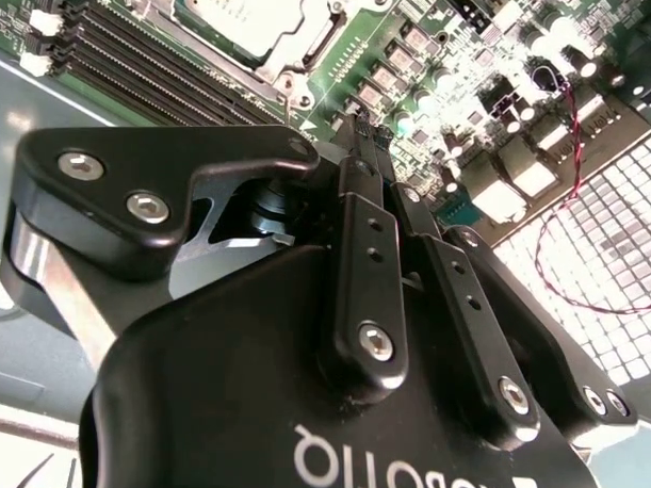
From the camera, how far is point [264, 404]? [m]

Estimated at 0.061 m.

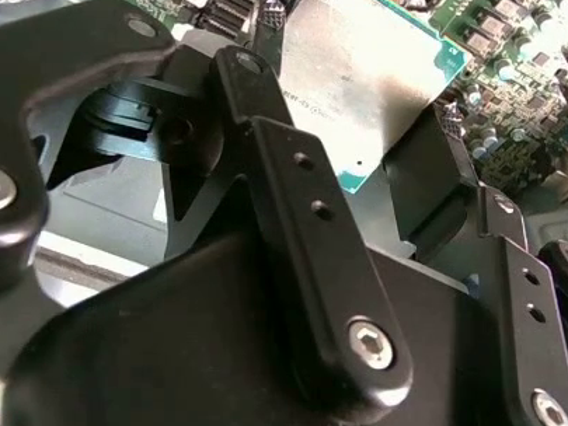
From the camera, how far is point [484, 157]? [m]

Estimated at 0.319 m.

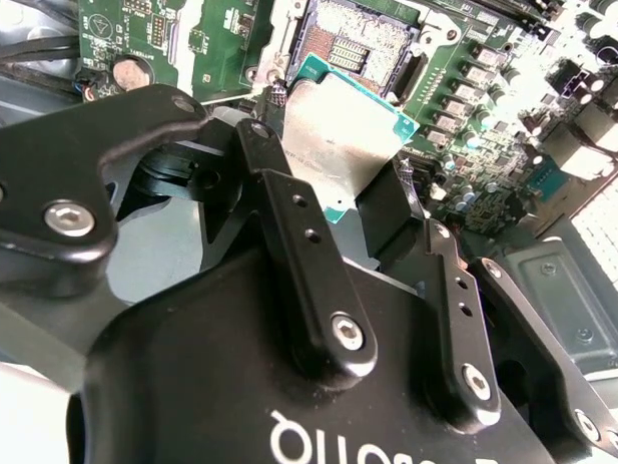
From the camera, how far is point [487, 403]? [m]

Estimated at 0.074 m.

